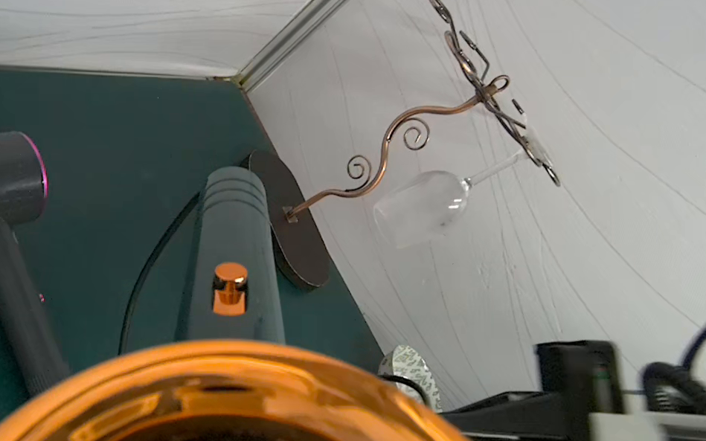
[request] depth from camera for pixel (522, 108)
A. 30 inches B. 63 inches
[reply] A
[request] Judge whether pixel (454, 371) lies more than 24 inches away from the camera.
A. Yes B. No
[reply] A
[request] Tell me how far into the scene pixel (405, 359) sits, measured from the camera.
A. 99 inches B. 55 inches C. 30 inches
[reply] C
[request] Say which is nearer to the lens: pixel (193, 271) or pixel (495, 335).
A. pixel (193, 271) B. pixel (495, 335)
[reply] A
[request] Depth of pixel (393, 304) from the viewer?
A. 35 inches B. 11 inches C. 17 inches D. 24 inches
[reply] A
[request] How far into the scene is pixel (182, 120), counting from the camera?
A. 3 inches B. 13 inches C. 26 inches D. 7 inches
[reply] C
